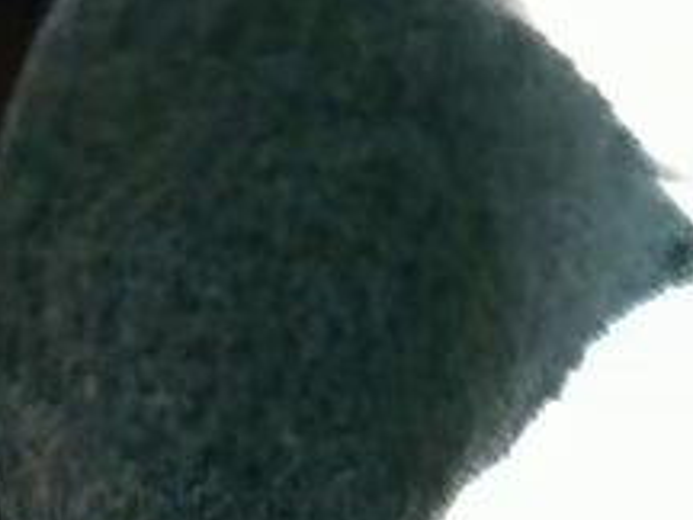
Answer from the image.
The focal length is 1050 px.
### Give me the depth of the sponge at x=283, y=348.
7.5 centimeters

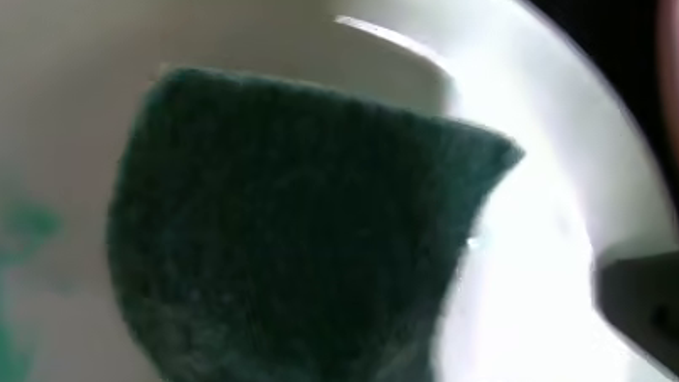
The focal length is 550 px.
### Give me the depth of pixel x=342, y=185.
8.6 centimeters

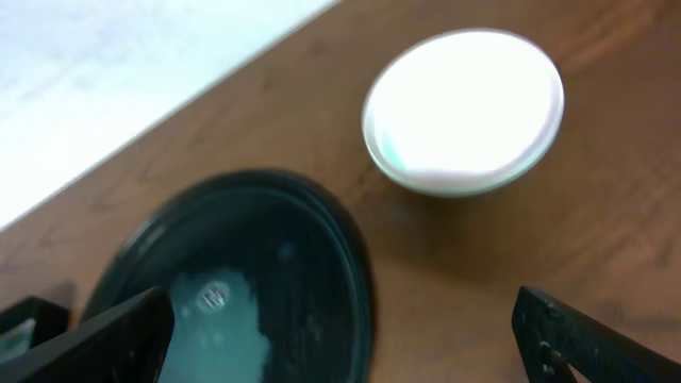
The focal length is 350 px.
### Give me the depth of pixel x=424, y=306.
28.5 centimeters

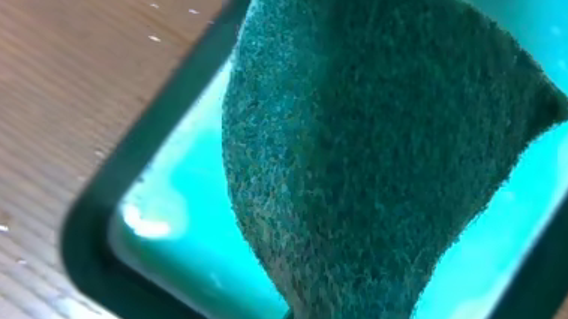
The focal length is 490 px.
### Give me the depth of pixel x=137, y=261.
22.4 centimeters

